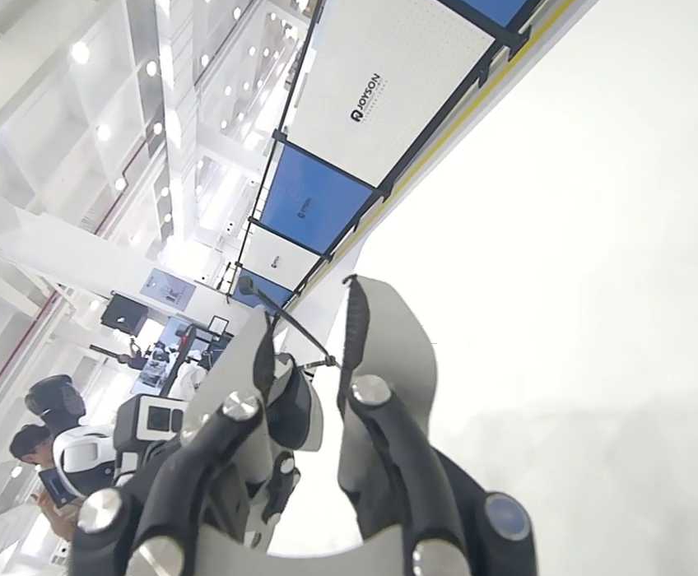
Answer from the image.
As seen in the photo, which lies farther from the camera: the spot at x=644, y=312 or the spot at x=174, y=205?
spot at x=174, y=205
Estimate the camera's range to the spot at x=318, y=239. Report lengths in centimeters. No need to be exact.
409
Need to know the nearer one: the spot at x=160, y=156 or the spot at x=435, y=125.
spot at x=435, y=125
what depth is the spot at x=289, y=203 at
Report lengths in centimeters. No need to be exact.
372
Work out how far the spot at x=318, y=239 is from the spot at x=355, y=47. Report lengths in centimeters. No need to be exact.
199
